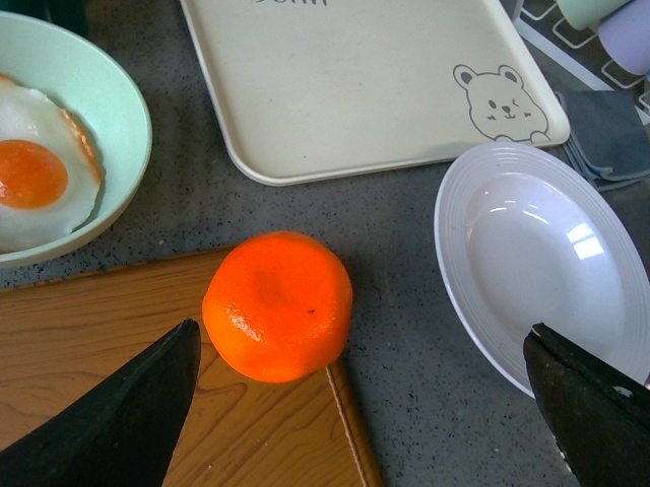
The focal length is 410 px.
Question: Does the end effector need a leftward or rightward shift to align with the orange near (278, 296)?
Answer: left

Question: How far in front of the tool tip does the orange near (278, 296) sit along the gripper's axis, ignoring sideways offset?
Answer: ~6.9 cm

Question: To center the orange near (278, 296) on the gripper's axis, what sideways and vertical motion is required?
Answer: 2.9 cm to the left and 3.9 cm down

